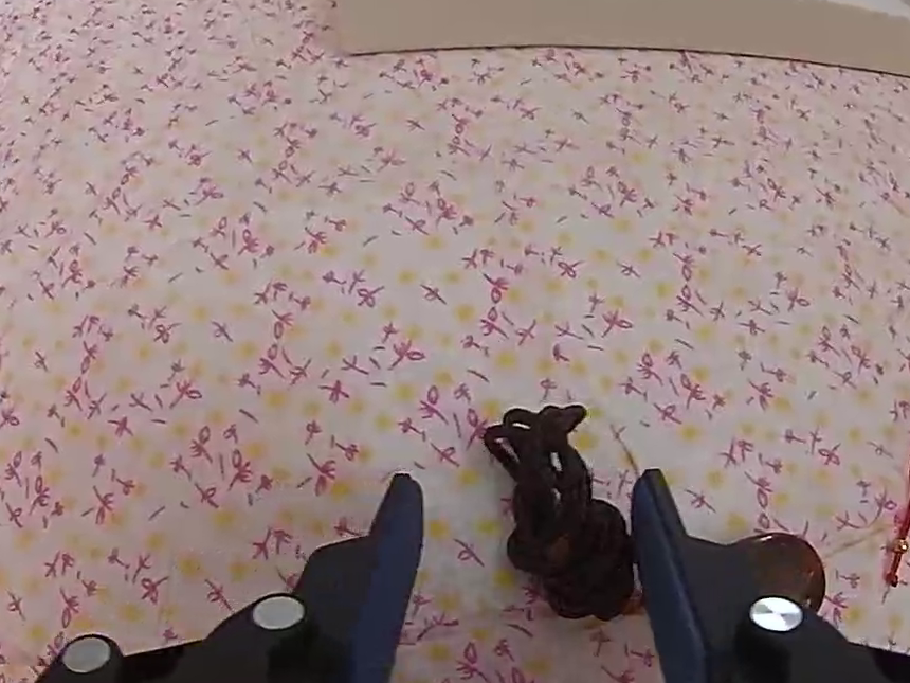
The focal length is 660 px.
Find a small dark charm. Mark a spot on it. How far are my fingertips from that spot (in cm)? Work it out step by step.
Where the fingertips would meet: pixel (521, 502), depth ~ 13.1 cm
Small dark charm: pixel (567, 537), depth ~ 12.4 cm
Ahead = object depth - fingertip depth = 12.4 - 13.1 = -0.7 cm
Right of the fingertips ~ 0.9 cm
Down from the fingertips ~ 0.6 cm
Total distance = sqrt(ahead**2 + right**2 + down**2) = sqrt((-0.7)**2 + 0.9**2 + 0.6**2) = 1.3 cm
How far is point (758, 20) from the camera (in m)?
0.229
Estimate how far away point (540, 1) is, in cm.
21.2
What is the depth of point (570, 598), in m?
0.122
